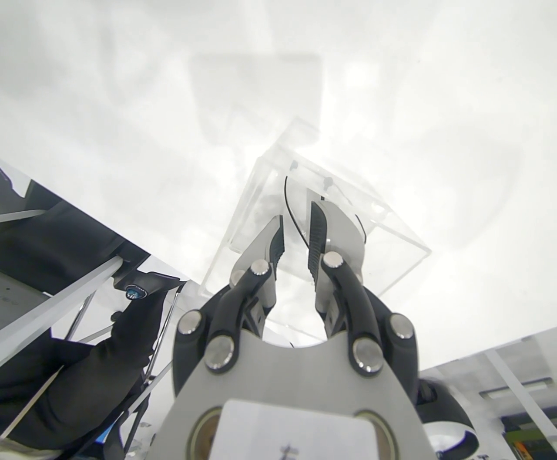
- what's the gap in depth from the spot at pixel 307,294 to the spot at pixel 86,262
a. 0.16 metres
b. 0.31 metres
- b. 0.31 metres
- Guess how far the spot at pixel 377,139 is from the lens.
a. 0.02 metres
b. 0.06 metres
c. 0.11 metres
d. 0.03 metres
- c. 0.11 metres
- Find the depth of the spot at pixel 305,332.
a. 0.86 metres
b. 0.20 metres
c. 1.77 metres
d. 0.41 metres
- b. 0.20 metres
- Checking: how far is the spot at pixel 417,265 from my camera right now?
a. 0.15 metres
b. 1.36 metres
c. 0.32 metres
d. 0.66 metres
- a. 0.15 metres
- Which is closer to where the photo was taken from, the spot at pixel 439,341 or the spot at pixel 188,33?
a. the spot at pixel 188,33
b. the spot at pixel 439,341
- a. the spot at pixel 188,33
